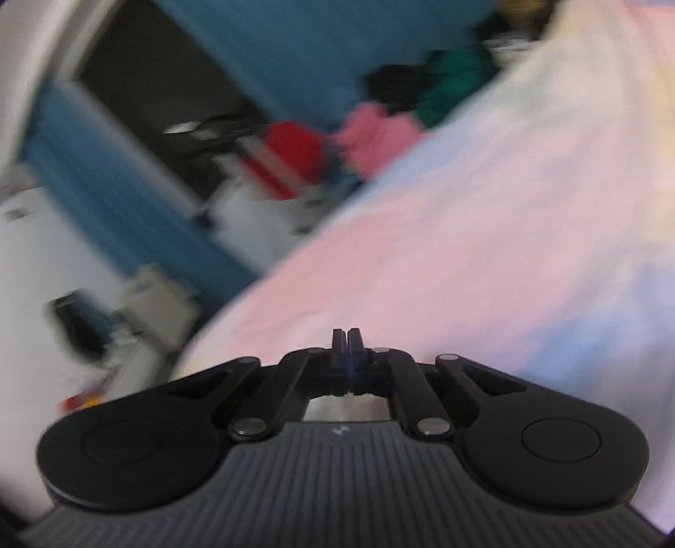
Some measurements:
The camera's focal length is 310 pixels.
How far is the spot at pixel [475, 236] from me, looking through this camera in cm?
24.7 cm or so.
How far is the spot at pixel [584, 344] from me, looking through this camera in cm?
12.7 cm or so.
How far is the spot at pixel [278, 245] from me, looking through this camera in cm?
185.2 cm or so.
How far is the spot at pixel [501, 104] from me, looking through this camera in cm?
33.8 cm or so.
